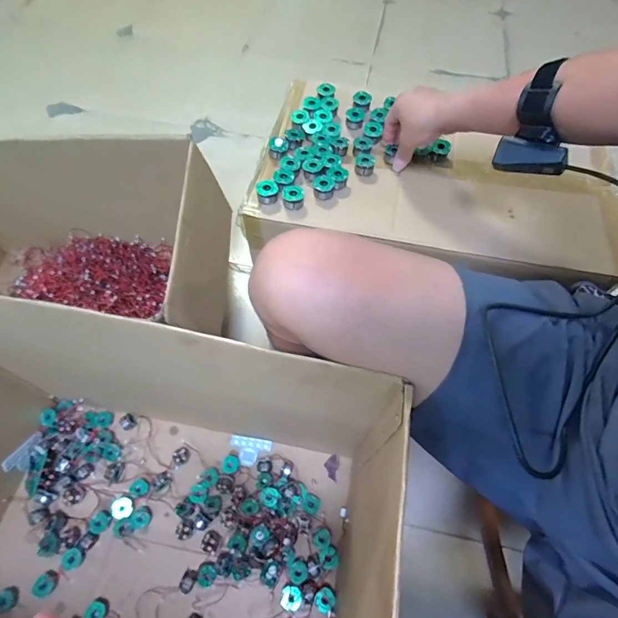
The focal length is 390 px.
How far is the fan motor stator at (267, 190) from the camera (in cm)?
56.9
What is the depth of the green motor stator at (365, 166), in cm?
61.0
